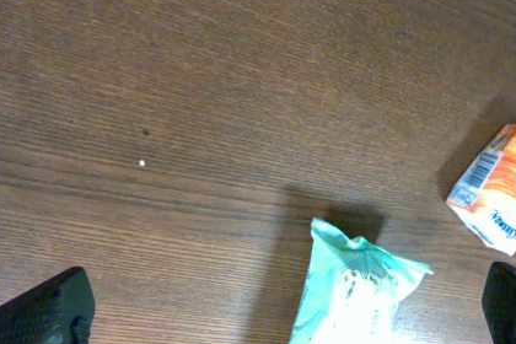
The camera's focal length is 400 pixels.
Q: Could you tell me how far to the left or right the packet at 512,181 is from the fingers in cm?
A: 14.5cm right to line up with the packet at 512,181.
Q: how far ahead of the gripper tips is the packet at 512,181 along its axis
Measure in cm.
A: About 15.1cm, forward only.
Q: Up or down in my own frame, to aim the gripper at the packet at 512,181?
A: In gripper coordinates, the vertical direction toward the packet at 512,181 is down.
